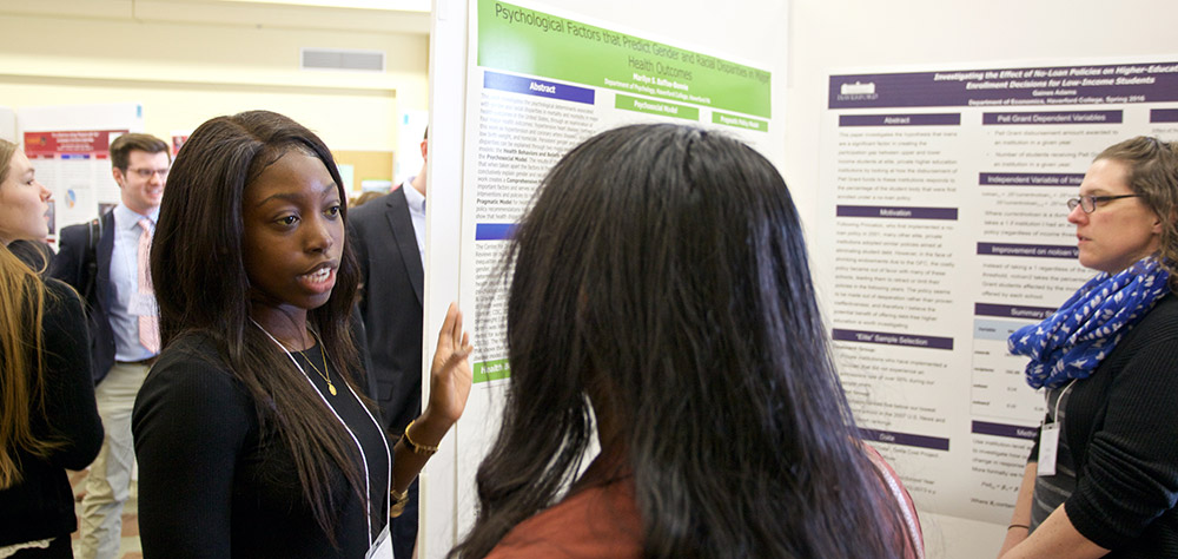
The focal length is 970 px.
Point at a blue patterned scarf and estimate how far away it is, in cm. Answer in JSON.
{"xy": [1089, 323], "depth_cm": 151.3}
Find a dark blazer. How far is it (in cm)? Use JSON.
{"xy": [390, 304], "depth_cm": 193.9}
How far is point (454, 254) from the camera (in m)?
1.376
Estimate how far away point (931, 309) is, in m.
1.947
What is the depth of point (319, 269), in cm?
113.6
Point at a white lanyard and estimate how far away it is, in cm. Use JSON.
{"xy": [346, 428], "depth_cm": 113.2}
